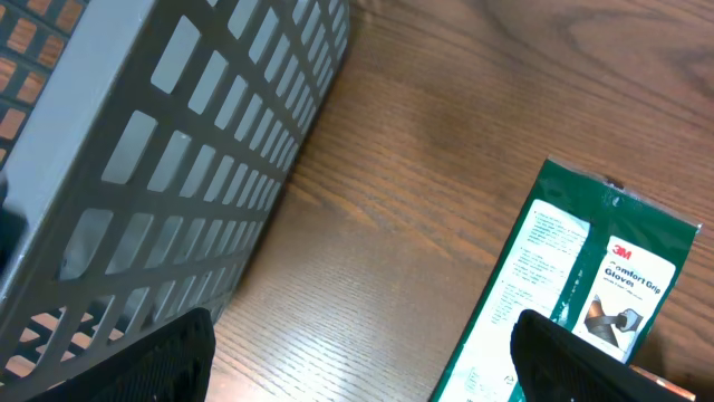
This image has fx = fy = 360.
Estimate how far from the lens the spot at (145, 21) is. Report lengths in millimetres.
Roughly 89 millimetres from the viewpoint.
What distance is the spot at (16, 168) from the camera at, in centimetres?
Its depth is about 8.4 centimetres.
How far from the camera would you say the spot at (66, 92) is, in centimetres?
8.5 centimetres from the camera.
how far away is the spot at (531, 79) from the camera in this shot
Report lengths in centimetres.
That's 34.6 centimetres.
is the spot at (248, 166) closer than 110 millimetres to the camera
No
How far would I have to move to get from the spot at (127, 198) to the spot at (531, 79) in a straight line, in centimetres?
Straight line: 34.9 centimetres.
